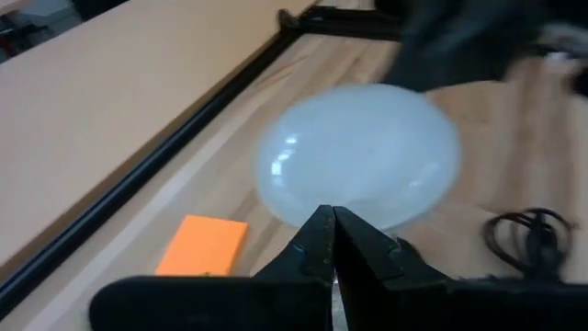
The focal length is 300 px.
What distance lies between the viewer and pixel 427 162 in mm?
130

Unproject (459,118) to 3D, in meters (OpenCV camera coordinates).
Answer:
(0.198, -0.062, 0.359)

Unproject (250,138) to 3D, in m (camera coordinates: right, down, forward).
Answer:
(-0.062, -0.042, 0.402)

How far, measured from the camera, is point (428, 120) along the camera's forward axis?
0.453 ft

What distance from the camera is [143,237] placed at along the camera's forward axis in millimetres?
322

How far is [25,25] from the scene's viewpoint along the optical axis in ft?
7.361

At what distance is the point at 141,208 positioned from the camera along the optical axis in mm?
351

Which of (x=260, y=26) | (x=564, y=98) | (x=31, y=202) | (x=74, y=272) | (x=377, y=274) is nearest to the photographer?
(x=377, y=274)

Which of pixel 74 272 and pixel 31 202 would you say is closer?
pixel 74 272

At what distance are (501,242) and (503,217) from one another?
26 mm

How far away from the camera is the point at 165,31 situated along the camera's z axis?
0.727m

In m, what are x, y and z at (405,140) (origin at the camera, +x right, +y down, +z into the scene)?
(0.050, -0.013, 0.135)

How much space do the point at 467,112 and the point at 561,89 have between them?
0.117 m

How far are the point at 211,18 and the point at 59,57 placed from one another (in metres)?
0.397

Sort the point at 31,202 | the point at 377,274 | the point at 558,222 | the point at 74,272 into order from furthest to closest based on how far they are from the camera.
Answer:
the point at 31,202, the point at 74,272, the point at 558,222, the point at 377,274

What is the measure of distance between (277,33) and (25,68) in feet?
2.119

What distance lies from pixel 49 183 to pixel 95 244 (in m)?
0.165

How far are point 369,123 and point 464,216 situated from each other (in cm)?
19.1

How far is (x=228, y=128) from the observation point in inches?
16.73

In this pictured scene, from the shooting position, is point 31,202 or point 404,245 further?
point 31,202

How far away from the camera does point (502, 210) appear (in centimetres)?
27.3

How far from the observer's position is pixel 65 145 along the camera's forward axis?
471 millimetres

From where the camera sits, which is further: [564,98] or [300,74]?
[300,74]
